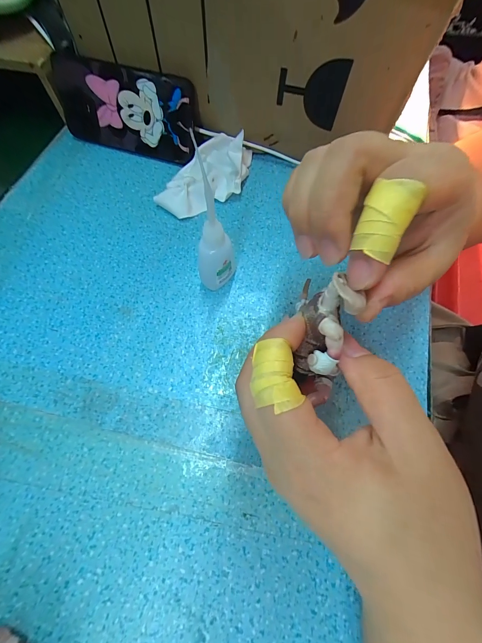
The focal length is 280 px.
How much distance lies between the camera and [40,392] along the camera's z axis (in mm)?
209

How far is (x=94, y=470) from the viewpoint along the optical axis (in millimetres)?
189

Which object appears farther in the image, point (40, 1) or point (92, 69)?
point (40, 1)

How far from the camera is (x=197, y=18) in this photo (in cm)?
22.4

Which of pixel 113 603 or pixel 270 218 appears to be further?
pixel 270 218

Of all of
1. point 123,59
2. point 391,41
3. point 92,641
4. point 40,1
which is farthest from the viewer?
point 40,1

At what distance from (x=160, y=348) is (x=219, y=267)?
3.23 inches

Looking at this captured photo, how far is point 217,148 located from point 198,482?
0.325 metres

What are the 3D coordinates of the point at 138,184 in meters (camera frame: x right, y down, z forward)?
(-0.111, -0.148, 0.299)

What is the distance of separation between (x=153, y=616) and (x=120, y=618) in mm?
18

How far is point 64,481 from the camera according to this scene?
186 millimetres

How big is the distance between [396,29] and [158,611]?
1.356ft

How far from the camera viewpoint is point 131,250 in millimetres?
264

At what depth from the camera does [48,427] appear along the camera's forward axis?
19.9 centimetres

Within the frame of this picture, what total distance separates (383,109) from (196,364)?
0.271 meters

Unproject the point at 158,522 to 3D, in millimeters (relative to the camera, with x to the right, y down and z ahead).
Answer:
(-53, 129, 178)

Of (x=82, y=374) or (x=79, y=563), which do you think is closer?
(x=79, y=563)

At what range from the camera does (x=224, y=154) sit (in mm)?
310

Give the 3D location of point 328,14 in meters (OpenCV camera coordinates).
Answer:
(0.063, -0.223, 0.200)

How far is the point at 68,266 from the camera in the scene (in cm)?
25.5

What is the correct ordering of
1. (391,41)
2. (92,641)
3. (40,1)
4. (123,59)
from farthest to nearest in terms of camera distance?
(40,1) → (123,59) → (391,41) → (92,641)

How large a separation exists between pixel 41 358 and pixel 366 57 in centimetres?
35.0

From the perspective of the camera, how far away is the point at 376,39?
0.679 ft
